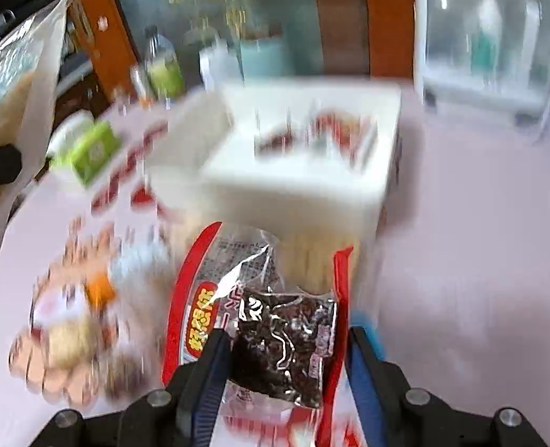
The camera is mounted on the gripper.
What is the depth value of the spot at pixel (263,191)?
0.326 metres

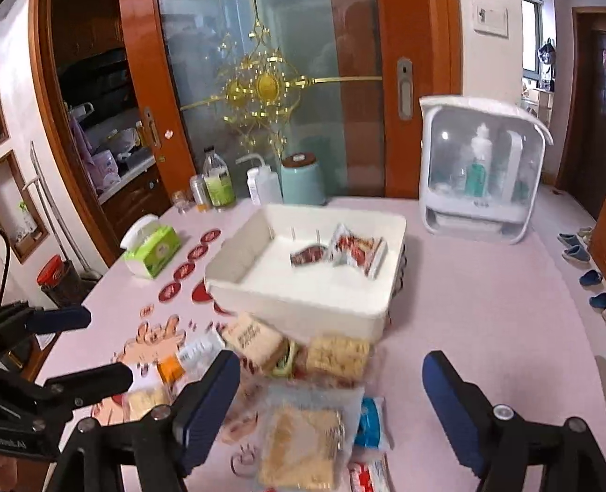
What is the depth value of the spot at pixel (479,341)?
0.365 metres

